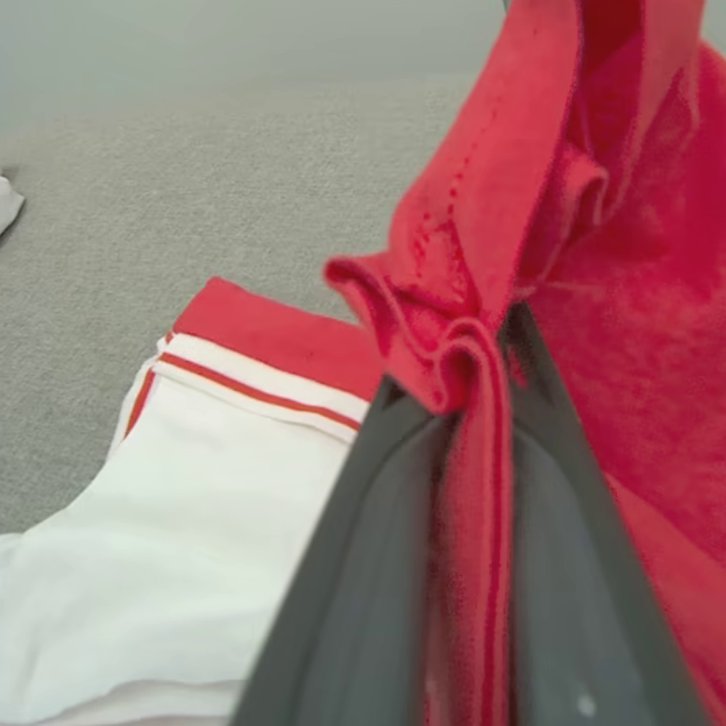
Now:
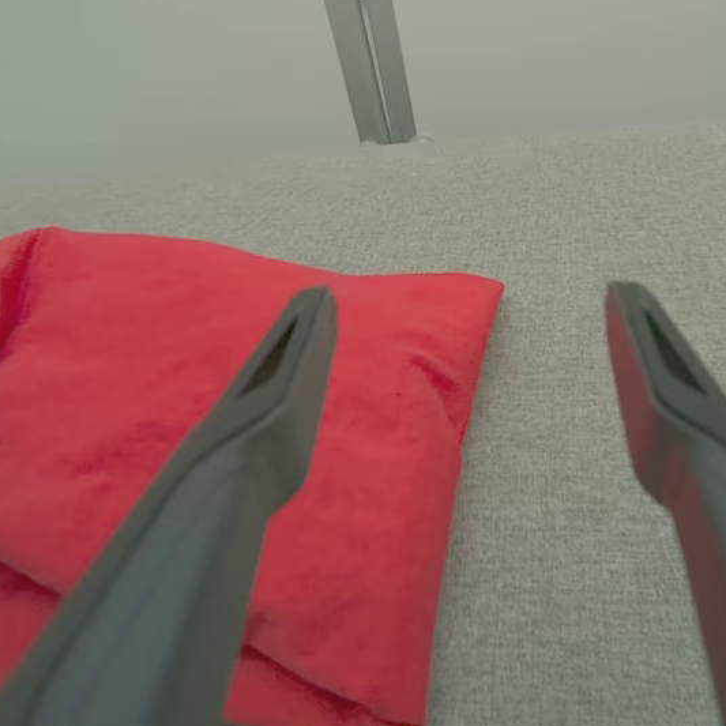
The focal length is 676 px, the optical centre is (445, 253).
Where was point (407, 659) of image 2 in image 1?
out of view
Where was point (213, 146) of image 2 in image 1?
[346, 39]
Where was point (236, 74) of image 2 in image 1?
out of view
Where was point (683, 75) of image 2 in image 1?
out of view
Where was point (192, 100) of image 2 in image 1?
out of view
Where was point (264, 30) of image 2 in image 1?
out of view
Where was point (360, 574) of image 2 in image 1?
out of view
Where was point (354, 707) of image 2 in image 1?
out of view
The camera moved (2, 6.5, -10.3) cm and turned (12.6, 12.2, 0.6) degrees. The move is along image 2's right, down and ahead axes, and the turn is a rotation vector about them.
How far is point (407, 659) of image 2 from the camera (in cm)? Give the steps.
Same point in image 1: out of view, so can't triangulate
Depth ~ 17.0 cm
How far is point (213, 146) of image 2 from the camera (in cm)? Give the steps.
Same point in image 1: (346, 39)
Lens distortion: small
Without the rotation = (346, 39) rotated by (-12.6, -12.2, -0.6) degrees = (198, 189)
Parallax in y = 189 - 146 = 43 px
Pixels from centre = 189 - 253 = -64 px
Depth = (focal length * move down - pixels from centre * move ahead) / parallax = (676 * 6.5 - (-64) * (-10.3)) / 43 = (4394 - 659.2) / 43 = 3734.8 / 43 = 86.9 cm
